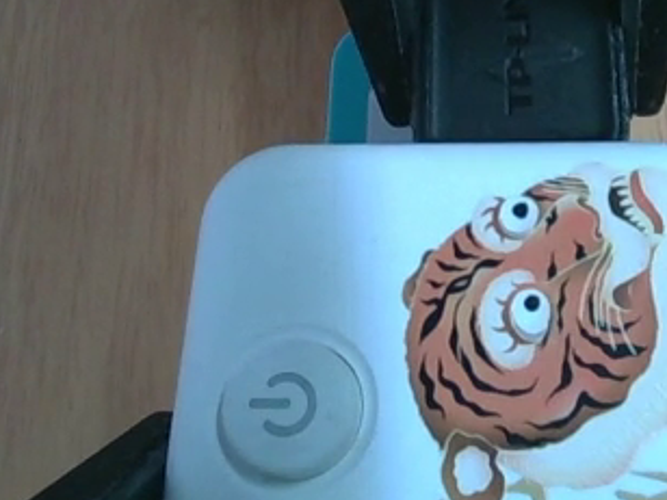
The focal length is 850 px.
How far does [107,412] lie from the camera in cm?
18.6

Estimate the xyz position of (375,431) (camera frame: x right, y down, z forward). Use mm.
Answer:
(4, 17, 80)

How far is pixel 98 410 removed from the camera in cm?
18.6

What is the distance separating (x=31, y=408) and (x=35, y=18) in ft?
0.310

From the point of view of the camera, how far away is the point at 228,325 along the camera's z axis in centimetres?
8.7

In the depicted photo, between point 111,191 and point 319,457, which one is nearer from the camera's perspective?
point 319,457

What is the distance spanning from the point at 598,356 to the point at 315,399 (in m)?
0.027

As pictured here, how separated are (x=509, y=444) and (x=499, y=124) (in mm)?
39

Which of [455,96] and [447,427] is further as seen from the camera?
[455,96]

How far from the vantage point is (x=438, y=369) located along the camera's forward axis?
81mm

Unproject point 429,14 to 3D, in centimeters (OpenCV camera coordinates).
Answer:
(1.2, -3.0, 10.4)

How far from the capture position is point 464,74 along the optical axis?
101mm

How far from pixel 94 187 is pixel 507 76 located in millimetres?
125

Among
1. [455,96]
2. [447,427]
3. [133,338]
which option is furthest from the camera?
[133,338]

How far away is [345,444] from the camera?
0.264 feet

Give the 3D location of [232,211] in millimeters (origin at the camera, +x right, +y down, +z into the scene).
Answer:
(-10, -4, 91)

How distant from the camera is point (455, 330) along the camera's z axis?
8.1cm

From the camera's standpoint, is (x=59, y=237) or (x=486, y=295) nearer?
(x=486, y=295)

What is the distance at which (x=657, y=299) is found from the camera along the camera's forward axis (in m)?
0.078

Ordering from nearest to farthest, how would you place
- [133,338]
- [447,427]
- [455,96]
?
1. [447,427]
2. [455,96]
3. [133,338]

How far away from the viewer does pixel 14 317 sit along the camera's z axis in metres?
0.196

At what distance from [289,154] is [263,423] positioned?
1.08 inches
